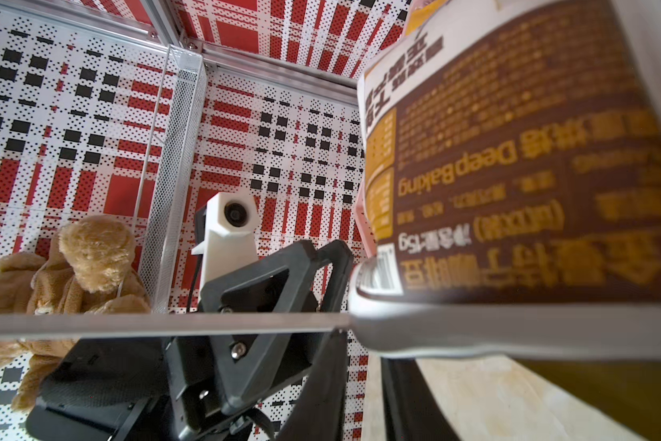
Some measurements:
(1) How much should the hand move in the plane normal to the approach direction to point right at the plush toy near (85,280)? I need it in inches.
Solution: It's 14.2 inches left and 6.2 inches down in the gripper's frame.
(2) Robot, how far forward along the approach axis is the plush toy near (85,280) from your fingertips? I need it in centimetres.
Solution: 20.1 centimetres or so.
